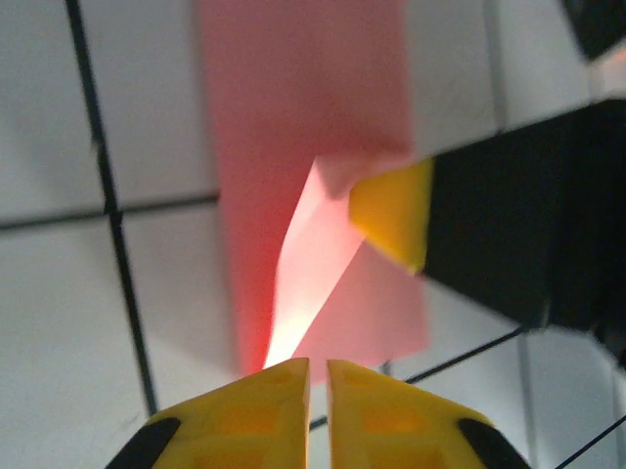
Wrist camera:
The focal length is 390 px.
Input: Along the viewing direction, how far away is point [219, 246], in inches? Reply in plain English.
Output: Looking through the camera, point [219, 246] is about 5.7 in away.
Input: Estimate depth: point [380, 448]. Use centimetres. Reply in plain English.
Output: From the lens, point [380, 448] is about 5.6 cm away.
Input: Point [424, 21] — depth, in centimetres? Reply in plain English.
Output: The range from the camera to point [424, 21] is 18.7 cm.
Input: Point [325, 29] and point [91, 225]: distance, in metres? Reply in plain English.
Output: The vector from point [325, 29] to point [91, 225] has a length of 0.120 m.
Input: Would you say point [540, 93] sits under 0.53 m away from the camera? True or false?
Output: true
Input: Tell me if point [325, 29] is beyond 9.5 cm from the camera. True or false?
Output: true
